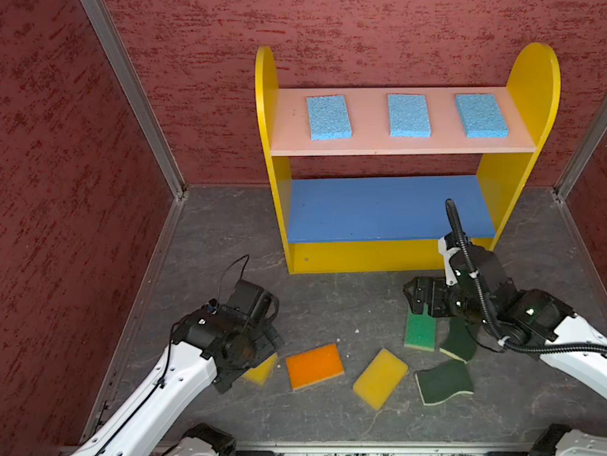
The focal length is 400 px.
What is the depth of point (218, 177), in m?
1.256
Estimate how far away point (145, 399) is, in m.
0.468
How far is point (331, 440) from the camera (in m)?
0.800
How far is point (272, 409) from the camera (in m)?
0.837
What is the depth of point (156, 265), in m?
1.114
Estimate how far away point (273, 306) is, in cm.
66.8
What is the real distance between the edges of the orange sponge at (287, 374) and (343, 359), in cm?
12.3
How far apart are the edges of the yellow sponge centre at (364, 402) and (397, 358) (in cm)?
11.4
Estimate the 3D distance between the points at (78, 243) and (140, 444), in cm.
55.0
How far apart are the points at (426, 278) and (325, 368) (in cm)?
33.8
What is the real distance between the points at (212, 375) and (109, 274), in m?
0.557
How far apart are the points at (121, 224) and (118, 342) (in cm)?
28.7
